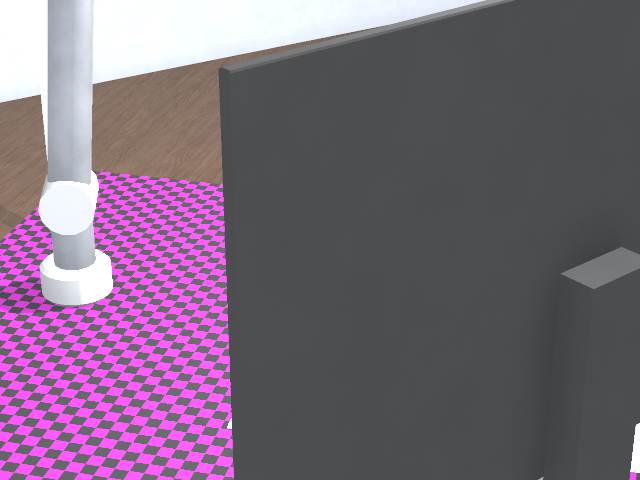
Prompt: What's the depth of the point at 260,46 in this frame?
Response: 4.09 meters

Prompt: What's the distance from my viewpoint to the point at 488,107?
Response: 0.70 meters

Prompt: what's the real distance the point at 139,346 to the point at 55,40
Response: 0.29 meters

Prompt: Depth reading at the point at 76,218?
Response: 1.30 meters

Prompt: What's the range from the camera to the point at 553,224?
Response: 0.77 meters

Prompt: From the camera's point of view, is the point at 459,226 or the point at 55,40 farther away?
Response: the point at 55,40

Prompt: What depth does the camera see the point at 139,346 at?
Response: 1.26 meters

